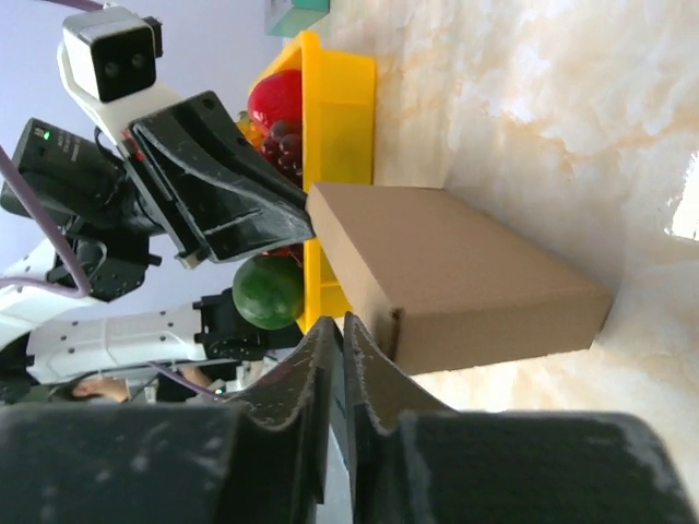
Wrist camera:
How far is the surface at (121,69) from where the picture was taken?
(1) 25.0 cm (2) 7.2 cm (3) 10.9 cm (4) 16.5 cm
1
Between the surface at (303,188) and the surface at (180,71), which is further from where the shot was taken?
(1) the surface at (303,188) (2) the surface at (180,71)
2
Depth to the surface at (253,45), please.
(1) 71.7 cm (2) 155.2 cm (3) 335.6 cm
1
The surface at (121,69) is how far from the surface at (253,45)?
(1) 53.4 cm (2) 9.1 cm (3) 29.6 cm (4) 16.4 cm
1
